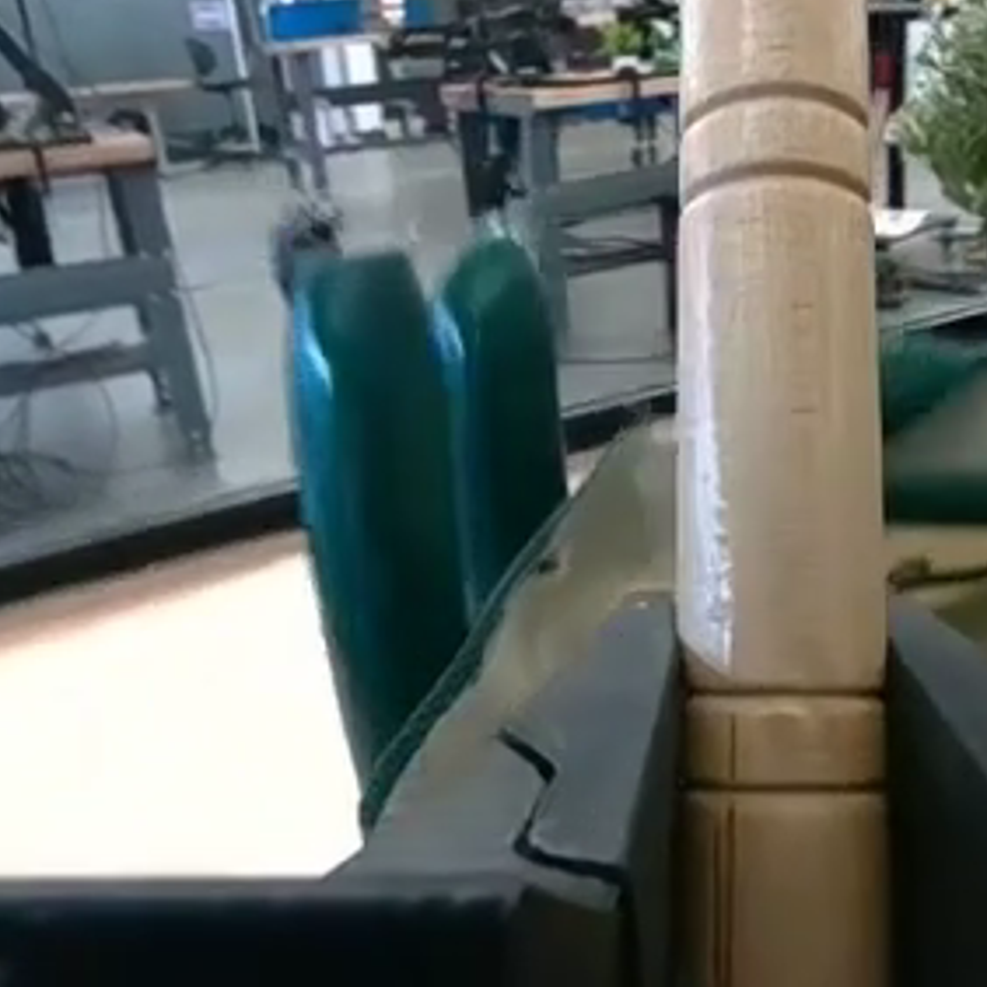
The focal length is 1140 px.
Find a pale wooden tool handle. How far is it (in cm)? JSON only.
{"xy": [778, 582], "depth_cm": 9.0}
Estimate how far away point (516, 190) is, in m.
3.665
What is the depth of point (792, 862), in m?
0.085
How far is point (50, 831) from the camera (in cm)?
30.5
